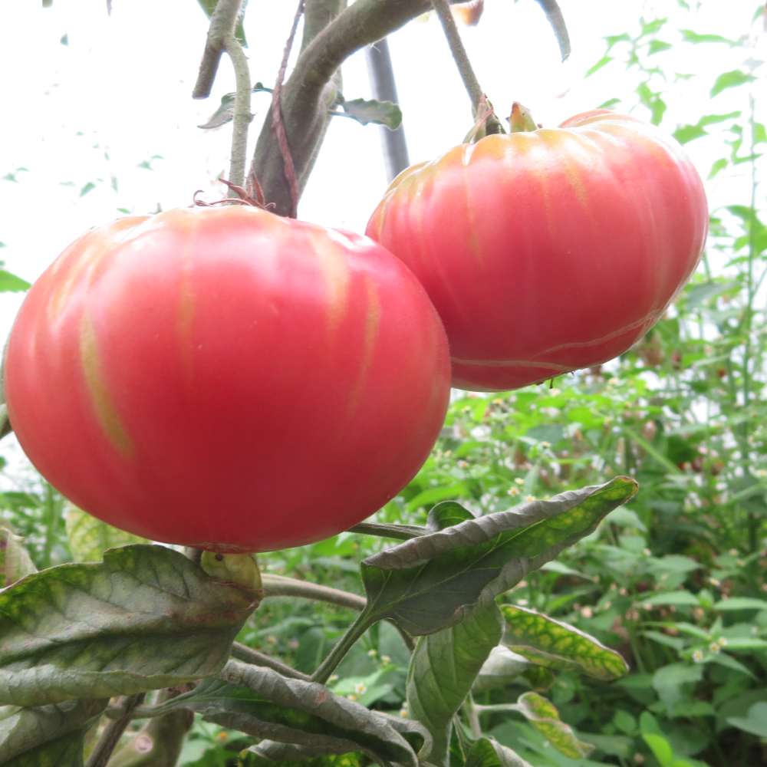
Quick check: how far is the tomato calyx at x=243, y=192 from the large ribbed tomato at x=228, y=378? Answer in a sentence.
The tomato calyx at x=243, y=192 and the large ribbed tomato at x=228, y=378 sit about 6 centimeters from each other.

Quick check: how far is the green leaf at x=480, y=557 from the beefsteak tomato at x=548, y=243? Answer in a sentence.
The green leaf at x=480, y=557 and the beefsteak tomato at x=548, y=243 sit about 9 centimeters from each other.

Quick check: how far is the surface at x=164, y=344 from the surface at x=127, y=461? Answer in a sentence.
The surface at x=164, y=344 and the surface at x=127, y=461 sit about 3 centimeters from each other.

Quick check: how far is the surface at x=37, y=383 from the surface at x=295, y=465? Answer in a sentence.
The surface at x=37, y=383 and the surface at x=295, y=465 sit about 6 centimeters from each other.

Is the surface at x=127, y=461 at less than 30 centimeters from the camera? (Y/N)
Y

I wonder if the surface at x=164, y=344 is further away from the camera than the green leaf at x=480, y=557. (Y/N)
N

